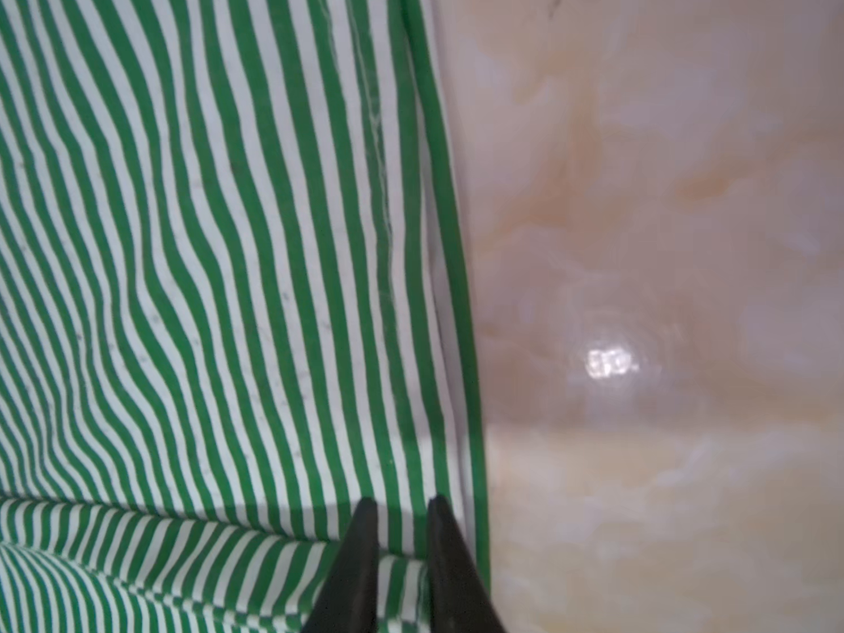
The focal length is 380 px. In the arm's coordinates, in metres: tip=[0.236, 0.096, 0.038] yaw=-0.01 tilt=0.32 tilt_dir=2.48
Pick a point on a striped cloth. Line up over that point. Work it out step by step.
Striped cloth: at (153, 256)
Where the gripper would land: (416, 452)
Offset right in the picture ≈ -0.086 m
Offset up in the picture ≈ 0.053 m
Picture right, in the arm's axes = (cos(yaw), sin(yaw)) = (cos(-0.01), sin(-0.01)) = (1.000, -0.010)
Picture up, in the arm's axes = (-sin(yaw), cos(yaw)) = (0.010, 1.000)
Move = offset right × picture right + offset up × picture up = -0.086 × (1.000, -0.010) + 0.053 × (0.010, 1.000) = (-0.085, 0.054) m
Goal = tip + move = (0.236, 0.096) + (-0.085, 0.054) = (0.151, 0.150) m
Length of the move = √((-0.085)² + 0.054²) = 0.101 m
Already lined up (within 0.02 m)? 0.101 ≥ 0.02, so no
